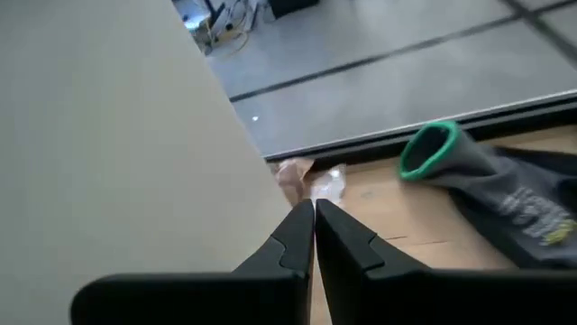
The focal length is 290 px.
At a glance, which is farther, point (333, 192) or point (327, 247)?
point (333, 192)

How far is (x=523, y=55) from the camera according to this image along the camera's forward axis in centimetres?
139.9

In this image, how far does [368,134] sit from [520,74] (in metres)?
1.455

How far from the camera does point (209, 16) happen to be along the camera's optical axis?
9.632ft

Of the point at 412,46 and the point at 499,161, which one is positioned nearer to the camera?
the point at 499,161

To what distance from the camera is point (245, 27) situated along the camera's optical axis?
114.89 inches

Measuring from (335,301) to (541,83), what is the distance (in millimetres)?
1651

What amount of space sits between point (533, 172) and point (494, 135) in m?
0.055

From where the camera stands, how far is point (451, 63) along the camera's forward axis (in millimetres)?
1543

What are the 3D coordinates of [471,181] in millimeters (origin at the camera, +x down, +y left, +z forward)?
(15, -150, 238)

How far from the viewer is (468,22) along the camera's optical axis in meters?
1.721

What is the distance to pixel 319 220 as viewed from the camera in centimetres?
8.9

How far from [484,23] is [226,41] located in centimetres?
218.1

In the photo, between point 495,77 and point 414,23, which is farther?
point 414,23

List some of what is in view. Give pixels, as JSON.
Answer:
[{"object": "green ring", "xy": [430, 149]}]

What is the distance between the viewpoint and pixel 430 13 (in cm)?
193.5

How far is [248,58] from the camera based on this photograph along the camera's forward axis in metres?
2.475

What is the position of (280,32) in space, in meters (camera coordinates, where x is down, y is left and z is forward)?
(-1.160, 0.064, 2.582)
